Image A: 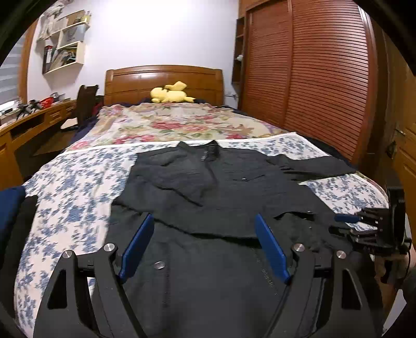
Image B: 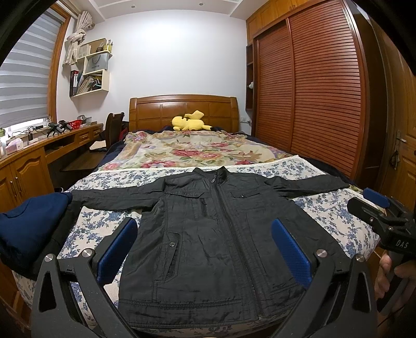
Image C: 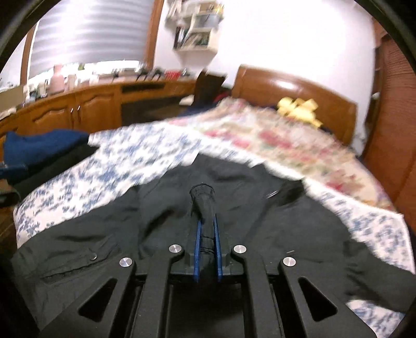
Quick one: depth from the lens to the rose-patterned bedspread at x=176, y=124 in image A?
Maybe 100.4 cm.
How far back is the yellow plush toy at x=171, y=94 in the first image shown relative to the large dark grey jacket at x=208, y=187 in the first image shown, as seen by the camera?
The gap is 107.1 cm.
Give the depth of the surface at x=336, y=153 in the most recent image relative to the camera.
The depth is 96.0 cm.
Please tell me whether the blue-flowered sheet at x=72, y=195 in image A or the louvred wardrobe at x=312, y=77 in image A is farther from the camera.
The louvred wardrobe is further away.
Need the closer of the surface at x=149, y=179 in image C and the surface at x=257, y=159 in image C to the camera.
Should be the surface at x=149, y=179 in image C.
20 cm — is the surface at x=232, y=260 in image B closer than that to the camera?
No.
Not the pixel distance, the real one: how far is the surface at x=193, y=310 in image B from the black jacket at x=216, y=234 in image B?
approx 21.4 cm
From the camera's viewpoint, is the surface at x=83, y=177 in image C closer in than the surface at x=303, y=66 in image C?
Yes.
